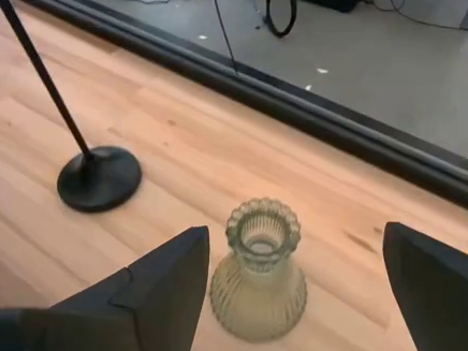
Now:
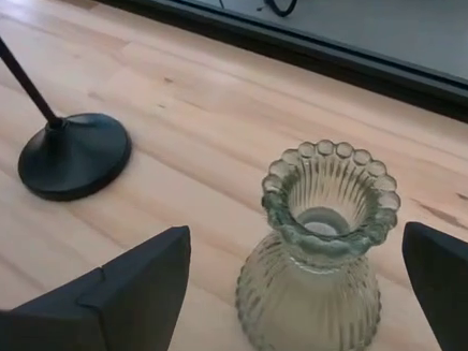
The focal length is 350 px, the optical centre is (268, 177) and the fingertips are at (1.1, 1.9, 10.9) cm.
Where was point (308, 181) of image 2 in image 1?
[254, 221]
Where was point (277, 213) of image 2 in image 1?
[233, 239]
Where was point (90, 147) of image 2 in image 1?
[113, 175]
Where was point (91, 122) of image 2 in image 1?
[113, 155]
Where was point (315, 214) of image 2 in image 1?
[259, 239]
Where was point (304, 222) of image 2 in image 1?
[251, 244]
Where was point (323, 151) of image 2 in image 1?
[264, 204]
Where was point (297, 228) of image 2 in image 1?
[244, 248]
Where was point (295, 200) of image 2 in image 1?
[245, 232]
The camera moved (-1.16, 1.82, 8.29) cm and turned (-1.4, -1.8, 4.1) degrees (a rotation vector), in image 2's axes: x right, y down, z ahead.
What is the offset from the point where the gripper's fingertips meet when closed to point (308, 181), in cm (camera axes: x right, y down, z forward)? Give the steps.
In image 1: (254, 221)
Lens distortion: small
With the camera's turn undone = (254, 221) rotated by (1.4, 1.8, -4.1) degrees = (268, 213)
Disparity in x = 268 - 308 = -40 px
Pixels from centre = 268 - 268 = 0 px
Depth = (focal length * move right - pixels from centre * move ahead) / disparity = (350 * (-1.16) - 0 * 8.29) / (-40) = (-406 - 0) / (-40) = -406 / (-40) = 10.2 cm
Right of the camera = (x - centre x) * depth / focal length = (308 - 268) * 10.2 / 350 = 1.2 cm
Down from the camera = (y - centre y) * depth / focal length = (181 - 177) * 10.2 / 350 = 0.1 cm
From the fingertips = (right, down, depth) - fingertips = (1.2, 0.1, 10.2) - (1.1, 1.9, 10.9) = (0.1, -1.8, -0.7) cm
Between the fingers? no
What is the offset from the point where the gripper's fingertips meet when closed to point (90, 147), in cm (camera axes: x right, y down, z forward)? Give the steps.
In image 1: (113, 175)
Lens distortion: small
With the camera's turn undone = (113, 175) rotated by (1.4, 1.8, -4.1) degrees = (126, 177)
Disparity in x = 126 - 90 = 36 px
Pixels from centre = 126 - 268 = -142 px
Depth = (focal length * move right - pixels from centre * move ahead) / disparity = (350 * (-1.16) - (-142) * 8.29) / 36 = (-406 - (-1177.18)) / 36 = 771.18 / 36 = 21.4 cm
Right of the camera = (x - centre x) * depth / focal length = (90 - 268) * 21.4 / 350 = -10.9 cm
Down from the camera = (y - centre y) * depth / focal length = (147 - 177) * 21.4 / 350 = -1.8 cm
From the fingertips = (right, down, depth) - fingertips = (-10.9, -1.8, 21.4) - (1.1, 1.9, 10.9) = (-12.0, -3.7, 10.5) cm
Between the fingers? no
